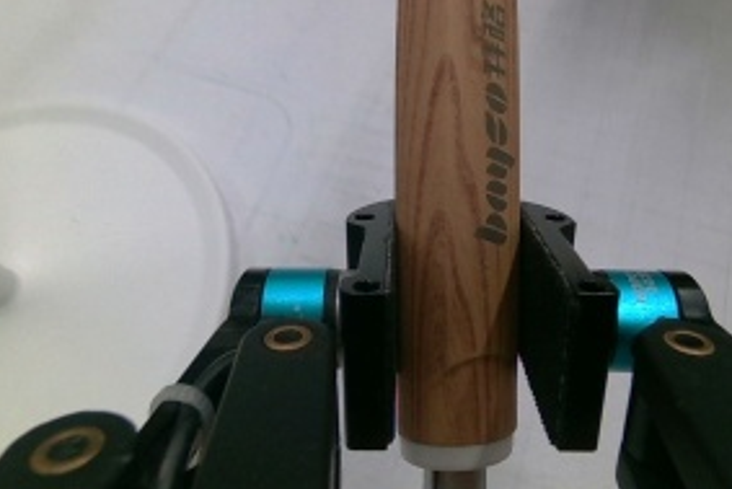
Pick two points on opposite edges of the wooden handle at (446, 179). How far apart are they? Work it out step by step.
Physical size ≈ 2.0 cm
Edges: (397, 179), (518, 179)
Size in pixels = 518 - 397 = 121 px
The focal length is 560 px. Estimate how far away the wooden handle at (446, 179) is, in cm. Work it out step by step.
Depth = focal length * physical size / size in pixels = 560 * 2.0 / 121 = 9.3 cm
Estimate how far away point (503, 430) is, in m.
0.09
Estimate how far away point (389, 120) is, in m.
0.31
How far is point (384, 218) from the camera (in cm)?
10.0
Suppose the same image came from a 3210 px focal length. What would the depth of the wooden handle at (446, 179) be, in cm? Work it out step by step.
Depth = focal length * physical size / size in pixels = 3210 * 2.0 / 121 = 53.1 cm
